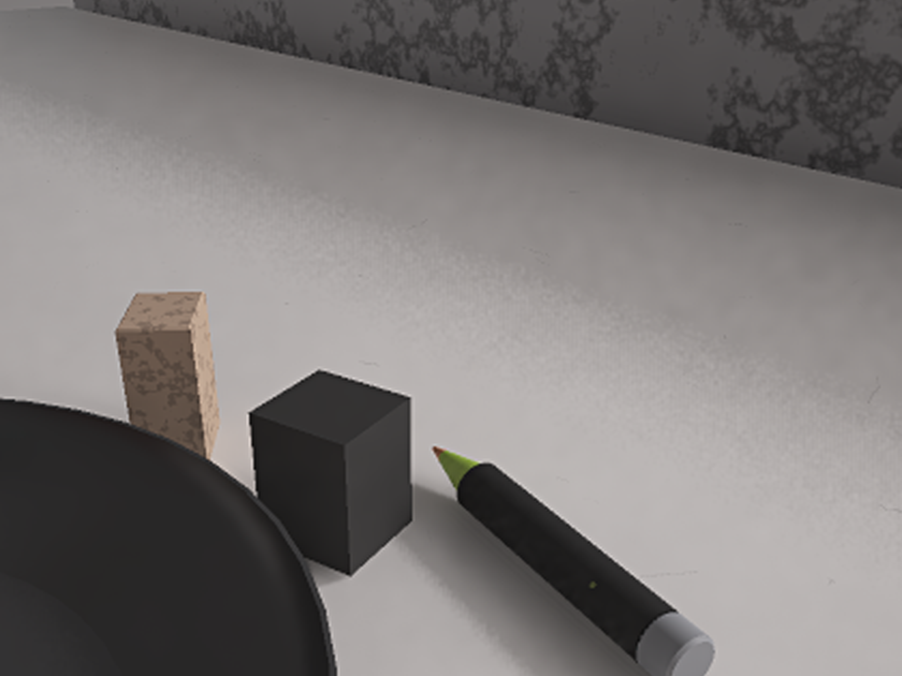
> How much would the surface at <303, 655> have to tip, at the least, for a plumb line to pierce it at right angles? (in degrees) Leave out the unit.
45
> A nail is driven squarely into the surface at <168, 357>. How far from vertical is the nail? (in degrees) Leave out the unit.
90
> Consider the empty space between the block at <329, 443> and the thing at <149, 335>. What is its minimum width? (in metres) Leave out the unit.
0.040
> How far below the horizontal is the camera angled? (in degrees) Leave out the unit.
25
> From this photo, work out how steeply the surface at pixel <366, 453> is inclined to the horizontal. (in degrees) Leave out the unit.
90
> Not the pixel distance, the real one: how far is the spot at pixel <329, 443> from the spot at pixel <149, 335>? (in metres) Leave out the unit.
0.080
